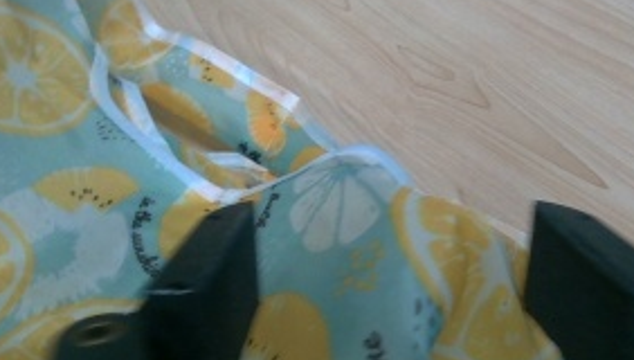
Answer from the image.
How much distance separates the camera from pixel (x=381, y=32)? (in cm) About 28.2 cm
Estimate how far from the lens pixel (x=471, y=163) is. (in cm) About 24.5 cm
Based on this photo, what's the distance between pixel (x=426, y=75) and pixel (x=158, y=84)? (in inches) About 5.6 in
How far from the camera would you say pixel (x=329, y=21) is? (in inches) About 11.3 in
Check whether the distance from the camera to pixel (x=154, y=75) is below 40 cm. Yep
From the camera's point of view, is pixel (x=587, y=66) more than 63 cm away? Nope
